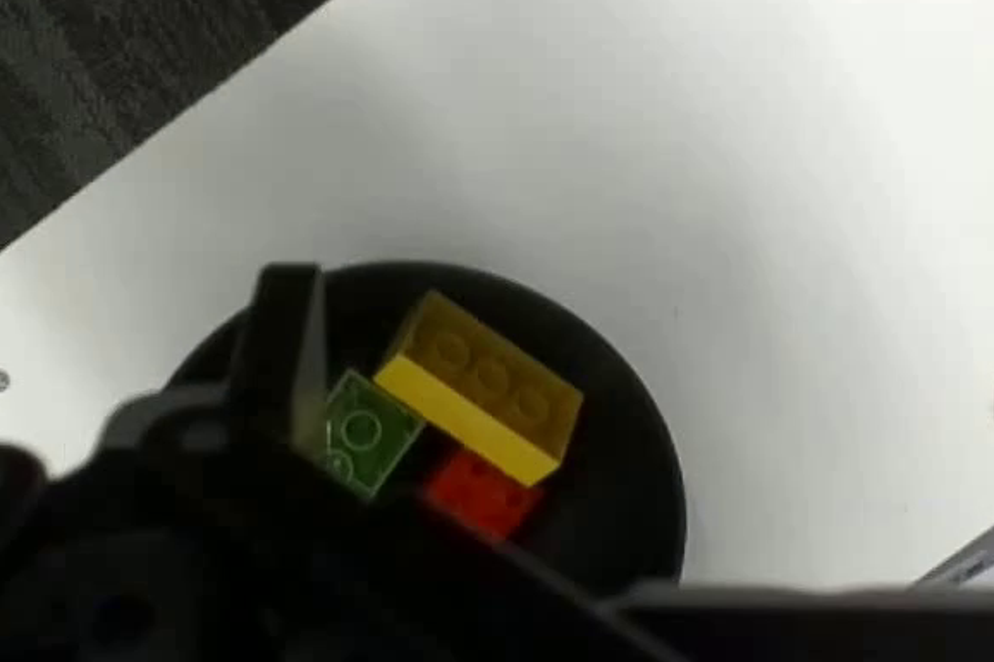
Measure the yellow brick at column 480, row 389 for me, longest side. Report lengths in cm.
6.3
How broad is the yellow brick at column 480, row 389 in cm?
3.4
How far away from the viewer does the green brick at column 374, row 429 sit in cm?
41.6
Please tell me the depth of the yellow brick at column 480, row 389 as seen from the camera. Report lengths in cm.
38.3
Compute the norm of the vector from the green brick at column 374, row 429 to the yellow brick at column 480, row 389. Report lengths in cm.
5.0
